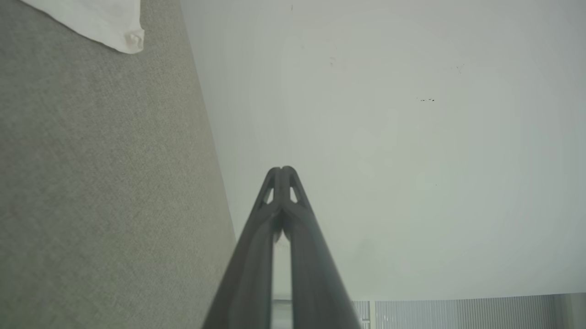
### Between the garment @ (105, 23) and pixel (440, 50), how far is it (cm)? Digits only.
60.7

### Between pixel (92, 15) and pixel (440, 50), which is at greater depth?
pixel (440, 50)

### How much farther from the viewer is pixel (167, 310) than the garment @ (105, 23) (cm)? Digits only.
7.6

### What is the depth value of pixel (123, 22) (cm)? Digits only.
17.8

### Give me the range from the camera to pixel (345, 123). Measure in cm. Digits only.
60.5

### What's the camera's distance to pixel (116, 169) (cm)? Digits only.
17.1

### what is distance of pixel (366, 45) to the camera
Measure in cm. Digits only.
49.6

